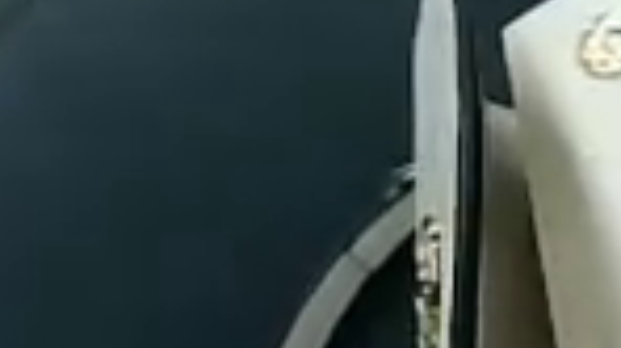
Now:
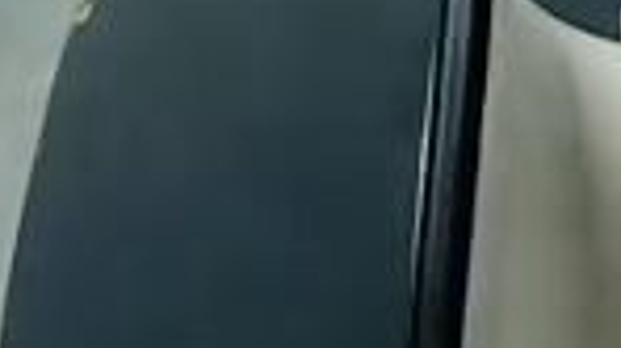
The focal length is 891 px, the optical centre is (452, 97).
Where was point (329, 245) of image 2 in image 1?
[240, 252]
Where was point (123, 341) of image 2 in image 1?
out of view
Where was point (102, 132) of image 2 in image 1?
out of view
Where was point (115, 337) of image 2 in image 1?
out of view
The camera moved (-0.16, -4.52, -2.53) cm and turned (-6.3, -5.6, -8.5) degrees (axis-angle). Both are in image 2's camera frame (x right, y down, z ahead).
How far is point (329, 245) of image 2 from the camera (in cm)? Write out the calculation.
Same point in image 1: (240, 252)
Lens distortion: too large to triangulate
Depth ≈ 33.6 cm
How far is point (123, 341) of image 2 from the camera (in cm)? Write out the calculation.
Same point in image 1: out of view, so can't triangulate
Depth ≈ 35.9 cm
